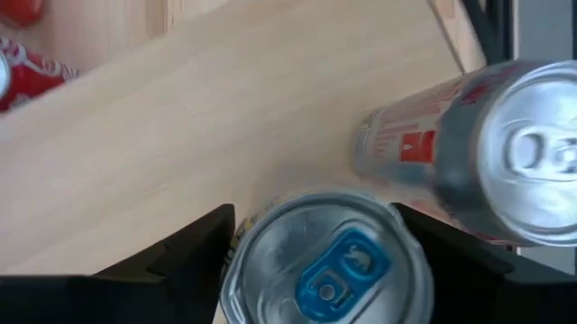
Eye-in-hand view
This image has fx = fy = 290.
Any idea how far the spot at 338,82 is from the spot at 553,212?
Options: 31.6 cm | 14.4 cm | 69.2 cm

14.4 cm

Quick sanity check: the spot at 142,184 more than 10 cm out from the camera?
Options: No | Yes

Yes

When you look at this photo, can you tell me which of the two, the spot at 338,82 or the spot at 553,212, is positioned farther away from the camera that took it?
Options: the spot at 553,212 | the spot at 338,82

the spot at 338,82

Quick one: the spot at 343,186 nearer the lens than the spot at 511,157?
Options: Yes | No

No

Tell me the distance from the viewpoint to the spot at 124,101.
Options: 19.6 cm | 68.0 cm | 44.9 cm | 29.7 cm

19.6 cm

